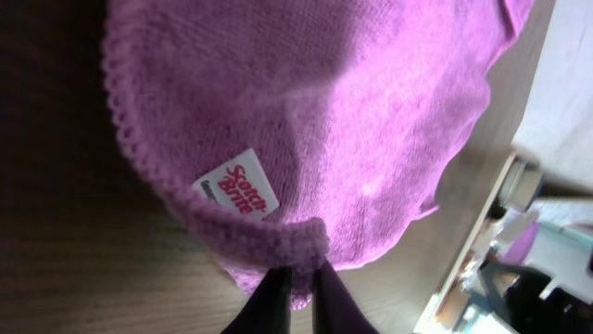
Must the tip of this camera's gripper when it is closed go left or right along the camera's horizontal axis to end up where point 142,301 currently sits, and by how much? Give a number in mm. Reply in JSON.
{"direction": "left", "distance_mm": 44}

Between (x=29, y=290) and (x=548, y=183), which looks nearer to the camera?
(x=29, y=290)

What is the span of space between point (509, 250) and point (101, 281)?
1.903 metres

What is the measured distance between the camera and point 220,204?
89mm

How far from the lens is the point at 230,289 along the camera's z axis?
0.373 feet

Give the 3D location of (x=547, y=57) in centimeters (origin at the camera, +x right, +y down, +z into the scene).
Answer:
(50.1, -22.1, 60.2)

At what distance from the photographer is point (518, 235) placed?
1179 millimetres

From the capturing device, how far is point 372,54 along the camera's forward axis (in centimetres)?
10.6

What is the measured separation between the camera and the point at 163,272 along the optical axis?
0.283ft

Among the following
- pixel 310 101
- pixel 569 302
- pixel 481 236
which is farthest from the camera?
pixel 481 236

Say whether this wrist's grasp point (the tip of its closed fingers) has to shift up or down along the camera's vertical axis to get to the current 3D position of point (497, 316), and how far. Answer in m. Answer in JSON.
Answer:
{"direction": "down", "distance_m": 0.113}

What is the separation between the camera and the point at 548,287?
11.31 inches

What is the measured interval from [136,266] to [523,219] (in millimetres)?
1466

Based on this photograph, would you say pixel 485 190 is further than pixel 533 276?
Yes

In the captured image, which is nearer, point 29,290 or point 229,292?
point 29,290

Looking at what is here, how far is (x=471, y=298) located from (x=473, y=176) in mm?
838

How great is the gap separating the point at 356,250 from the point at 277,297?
10.8 centimetres

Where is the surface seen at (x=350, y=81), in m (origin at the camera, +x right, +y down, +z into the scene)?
(0.018, -0.031, 0.108)

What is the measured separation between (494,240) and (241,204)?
4.635 ft

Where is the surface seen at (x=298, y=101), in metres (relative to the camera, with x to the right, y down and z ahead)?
(0.000, -0.021, 0.096)

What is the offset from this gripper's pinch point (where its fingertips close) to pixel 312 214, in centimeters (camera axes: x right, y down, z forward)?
(0.7, -1.3, 3.4)

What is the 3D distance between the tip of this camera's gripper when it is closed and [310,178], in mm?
37

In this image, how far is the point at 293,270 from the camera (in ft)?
0.278

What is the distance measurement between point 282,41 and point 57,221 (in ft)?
0.217

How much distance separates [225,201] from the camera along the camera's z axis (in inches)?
3.54

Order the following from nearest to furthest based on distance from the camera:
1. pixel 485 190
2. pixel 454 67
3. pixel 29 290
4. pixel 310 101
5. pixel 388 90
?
pixel 29 290 < pixel 310 101 < pixel 388 90 < pixel 454 67 < pixel 485 190

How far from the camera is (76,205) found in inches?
2.46
